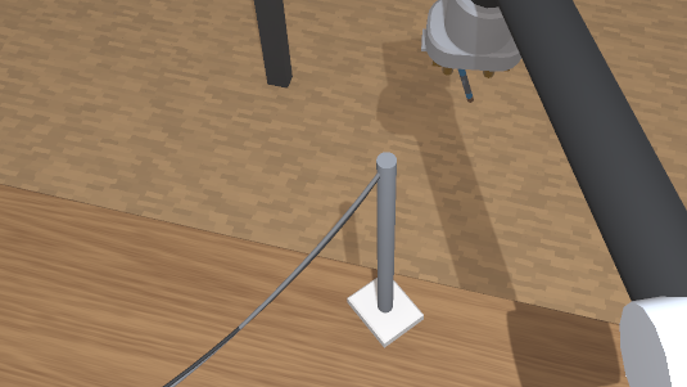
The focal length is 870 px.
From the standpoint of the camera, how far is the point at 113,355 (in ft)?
3.11

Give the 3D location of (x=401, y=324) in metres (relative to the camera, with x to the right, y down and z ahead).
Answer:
(0.062, 0.139, 0.936)

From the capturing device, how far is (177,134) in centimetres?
214.2

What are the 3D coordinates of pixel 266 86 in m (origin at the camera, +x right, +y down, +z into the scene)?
(-0.194, -0.270, 2.214)

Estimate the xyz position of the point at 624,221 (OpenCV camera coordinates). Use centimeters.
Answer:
(14.5, 1.5, 44.2)

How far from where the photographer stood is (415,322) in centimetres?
94.1

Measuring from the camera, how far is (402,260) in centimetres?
193.1

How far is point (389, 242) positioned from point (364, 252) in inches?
44.51

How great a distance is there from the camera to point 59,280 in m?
1.00

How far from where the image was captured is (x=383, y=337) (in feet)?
3.05

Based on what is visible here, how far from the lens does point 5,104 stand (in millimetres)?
2210

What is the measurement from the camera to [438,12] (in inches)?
30.26

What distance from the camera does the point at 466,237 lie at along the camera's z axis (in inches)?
77.00
